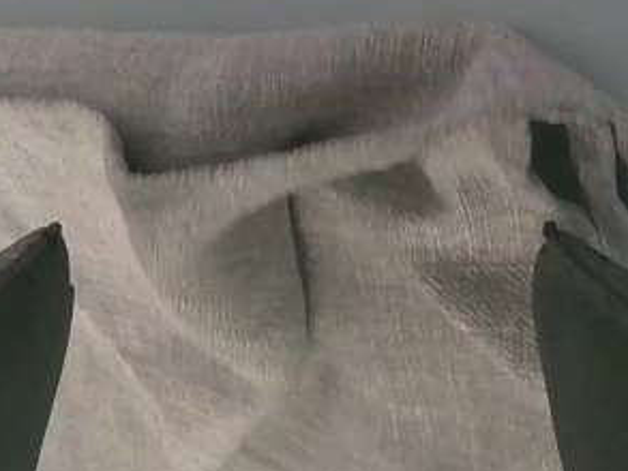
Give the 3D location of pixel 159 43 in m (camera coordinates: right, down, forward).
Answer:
(-0.030, -0.037, 0.175)

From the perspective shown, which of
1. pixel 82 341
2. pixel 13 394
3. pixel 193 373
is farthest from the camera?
pixel 82 341

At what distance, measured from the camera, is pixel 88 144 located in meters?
0.19

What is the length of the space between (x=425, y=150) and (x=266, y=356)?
0.232 feet

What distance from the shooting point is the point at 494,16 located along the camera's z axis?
141 mm

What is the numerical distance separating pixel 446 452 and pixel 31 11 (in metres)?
0.13

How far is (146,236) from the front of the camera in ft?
0.62

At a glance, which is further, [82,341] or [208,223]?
[82,341]

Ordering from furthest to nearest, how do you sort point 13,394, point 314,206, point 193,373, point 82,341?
point 82,341, point 193,373, point 314,206, point 13,394

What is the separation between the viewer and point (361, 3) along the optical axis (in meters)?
0.15

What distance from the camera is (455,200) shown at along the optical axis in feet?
0.51

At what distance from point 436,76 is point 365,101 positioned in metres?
0.01

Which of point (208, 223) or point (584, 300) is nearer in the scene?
point (584, 300)

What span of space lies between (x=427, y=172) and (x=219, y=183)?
0.133 feet

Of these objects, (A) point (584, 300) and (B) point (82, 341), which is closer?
(A) point (584, 300)

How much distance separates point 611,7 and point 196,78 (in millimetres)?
76

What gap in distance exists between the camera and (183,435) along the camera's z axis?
0.24 metres

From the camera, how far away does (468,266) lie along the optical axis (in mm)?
166

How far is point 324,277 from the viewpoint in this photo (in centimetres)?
18.9

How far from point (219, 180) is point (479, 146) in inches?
2.04

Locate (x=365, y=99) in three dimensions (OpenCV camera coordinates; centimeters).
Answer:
(0.9, -2.3, 15.3)

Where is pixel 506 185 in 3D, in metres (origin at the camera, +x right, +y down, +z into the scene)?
(0.031, -0.008, 0.147)

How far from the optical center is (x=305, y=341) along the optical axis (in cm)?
20.0
